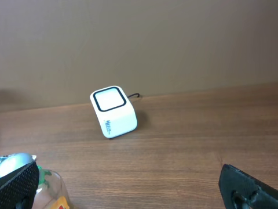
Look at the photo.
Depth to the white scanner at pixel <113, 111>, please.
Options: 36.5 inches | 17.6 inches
17.6 inches

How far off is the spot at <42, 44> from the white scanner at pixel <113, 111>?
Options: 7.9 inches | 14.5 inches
14.5 inches

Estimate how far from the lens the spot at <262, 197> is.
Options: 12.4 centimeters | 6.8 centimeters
6.8 centimeters

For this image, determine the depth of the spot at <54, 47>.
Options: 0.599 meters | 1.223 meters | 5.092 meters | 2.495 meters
0.599 meters

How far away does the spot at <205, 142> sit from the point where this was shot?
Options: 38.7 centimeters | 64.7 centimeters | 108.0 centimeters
38.7 centimeters

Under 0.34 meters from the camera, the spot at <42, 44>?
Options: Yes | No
No

